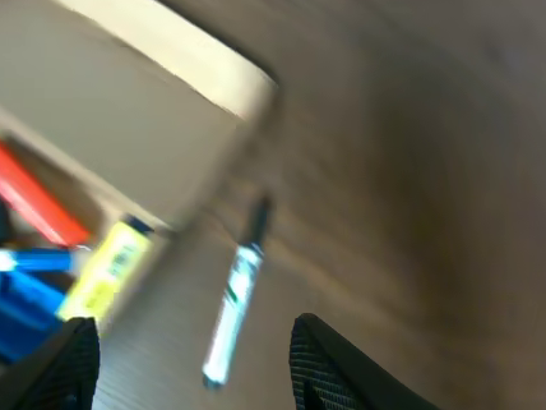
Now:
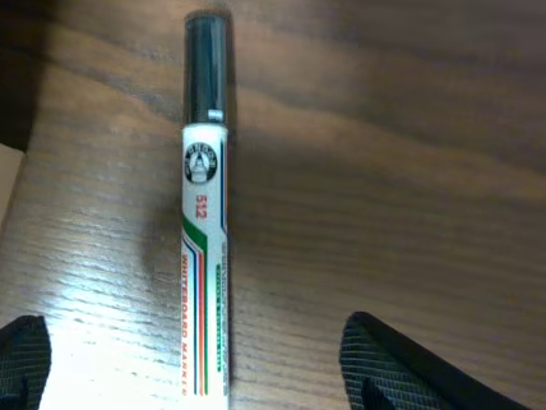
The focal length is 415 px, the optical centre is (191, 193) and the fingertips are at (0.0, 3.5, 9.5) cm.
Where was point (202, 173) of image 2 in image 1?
[242, 269]
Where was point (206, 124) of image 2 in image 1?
[249, 248]
